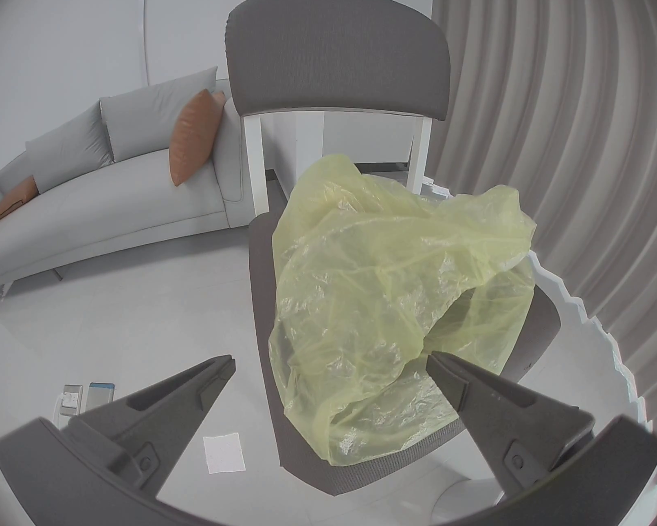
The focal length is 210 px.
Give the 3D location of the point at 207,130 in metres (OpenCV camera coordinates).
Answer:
(-0.412, -0.448, 0.578)

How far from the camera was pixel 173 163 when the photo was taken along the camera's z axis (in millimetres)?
584

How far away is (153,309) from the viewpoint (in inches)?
27.12

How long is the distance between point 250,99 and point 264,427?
700 millimetres

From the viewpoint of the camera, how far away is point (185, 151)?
1.882 feet

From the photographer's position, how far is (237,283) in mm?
827

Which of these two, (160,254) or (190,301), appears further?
(160,254)

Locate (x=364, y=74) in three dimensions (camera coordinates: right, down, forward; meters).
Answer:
(0.058, -0.297, 0.260)

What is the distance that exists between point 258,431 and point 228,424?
0.085m

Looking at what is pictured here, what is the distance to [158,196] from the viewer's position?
0.634 m

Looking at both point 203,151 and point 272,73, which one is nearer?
point 272,73

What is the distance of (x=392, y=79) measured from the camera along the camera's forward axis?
273 mm

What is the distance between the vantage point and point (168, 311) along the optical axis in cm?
69.1

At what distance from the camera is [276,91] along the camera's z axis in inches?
9.68

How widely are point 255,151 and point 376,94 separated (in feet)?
0.744

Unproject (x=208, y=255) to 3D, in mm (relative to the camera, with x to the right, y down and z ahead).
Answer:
(-584, -33, 946)

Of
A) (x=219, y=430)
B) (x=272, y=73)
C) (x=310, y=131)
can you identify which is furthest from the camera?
(x=310, y=131)

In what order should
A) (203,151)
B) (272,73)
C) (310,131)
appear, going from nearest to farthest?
(272,73) → (203,151) → (310,131)

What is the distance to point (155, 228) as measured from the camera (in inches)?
27.69

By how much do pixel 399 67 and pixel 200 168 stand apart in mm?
723

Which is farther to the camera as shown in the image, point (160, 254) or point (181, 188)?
point (160, 254)

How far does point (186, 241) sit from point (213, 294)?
1.531 feet

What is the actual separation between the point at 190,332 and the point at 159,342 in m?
0.123
